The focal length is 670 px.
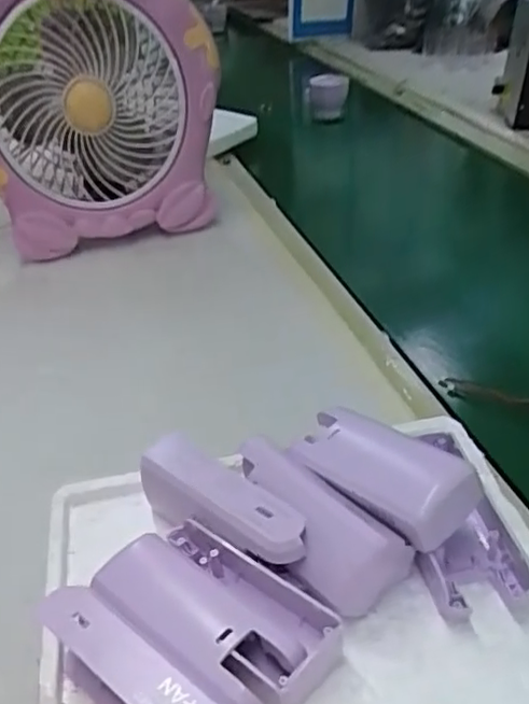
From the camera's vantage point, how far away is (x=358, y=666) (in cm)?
29.0

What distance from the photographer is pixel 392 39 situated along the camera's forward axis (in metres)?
1.469

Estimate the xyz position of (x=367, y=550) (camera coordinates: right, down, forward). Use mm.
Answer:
(48, 92, 301)

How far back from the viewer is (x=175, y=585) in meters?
0.305

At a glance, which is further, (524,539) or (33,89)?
(33,89)

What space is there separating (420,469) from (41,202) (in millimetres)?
515

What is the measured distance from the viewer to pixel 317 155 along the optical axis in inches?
48.29

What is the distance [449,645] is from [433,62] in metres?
1.314

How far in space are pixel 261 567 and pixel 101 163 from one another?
518mm

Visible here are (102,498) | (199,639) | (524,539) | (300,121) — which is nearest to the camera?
(199,639)

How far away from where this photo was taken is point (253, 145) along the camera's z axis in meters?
0.946

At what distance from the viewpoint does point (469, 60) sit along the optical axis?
1363 millimetres

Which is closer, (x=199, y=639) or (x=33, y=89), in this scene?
(x=199, y=639)

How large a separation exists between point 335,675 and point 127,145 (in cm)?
57.6

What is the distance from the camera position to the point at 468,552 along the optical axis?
1.107 ft

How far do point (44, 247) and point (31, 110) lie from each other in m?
0.124

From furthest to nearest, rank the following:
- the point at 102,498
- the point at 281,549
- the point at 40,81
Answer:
the point at 40,81 → the point at 102,498 → the point at 281,549

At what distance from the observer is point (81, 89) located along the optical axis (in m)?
0.650

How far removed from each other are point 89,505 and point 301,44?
4.577ft

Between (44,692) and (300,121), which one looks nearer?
(44,692)

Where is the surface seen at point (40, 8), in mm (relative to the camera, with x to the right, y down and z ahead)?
(-197, -294, 635)

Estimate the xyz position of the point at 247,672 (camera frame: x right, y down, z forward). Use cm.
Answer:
(-0.7, 13.5, 26.5)

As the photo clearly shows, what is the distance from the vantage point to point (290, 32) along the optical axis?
165.0cm
